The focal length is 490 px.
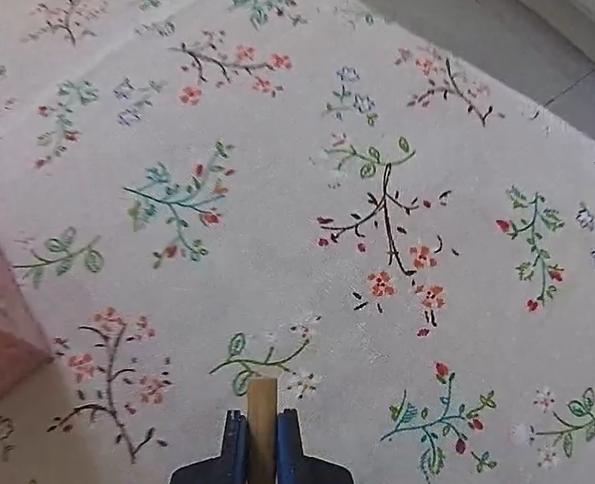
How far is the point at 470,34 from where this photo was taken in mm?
617

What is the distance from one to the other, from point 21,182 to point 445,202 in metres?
0.19

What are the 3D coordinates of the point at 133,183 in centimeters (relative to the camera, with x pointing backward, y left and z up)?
(-19.6, 6.8, 2.6)

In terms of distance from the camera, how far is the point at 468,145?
0.21 metres

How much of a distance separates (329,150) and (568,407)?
0.466ft

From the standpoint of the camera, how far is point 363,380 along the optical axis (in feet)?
0.54

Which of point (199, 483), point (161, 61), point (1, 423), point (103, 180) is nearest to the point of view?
point (199, 483)

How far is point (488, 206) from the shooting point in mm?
194

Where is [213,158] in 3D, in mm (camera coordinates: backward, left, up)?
(-201, 35, 35)

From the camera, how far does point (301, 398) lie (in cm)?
16.2

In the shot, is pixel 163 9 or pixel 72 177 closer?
pixel 72 177

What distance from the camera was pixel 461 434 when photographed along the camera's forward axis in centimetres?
15.7

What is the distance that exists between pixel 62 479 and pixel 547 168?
24.1 centimetres

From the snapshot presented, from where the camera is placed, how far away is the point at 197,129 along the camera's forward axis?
207 millimetres

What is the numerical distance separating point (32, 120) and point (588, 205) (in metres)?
0.27

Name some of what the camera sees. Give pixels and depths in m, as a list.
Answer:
- pale grey tiled floor (476,17): 0.635 m

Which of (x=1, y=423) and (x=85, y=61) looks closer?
(x=1, y=423)

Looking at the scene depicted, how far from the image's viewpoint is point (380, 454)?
0.506 feet
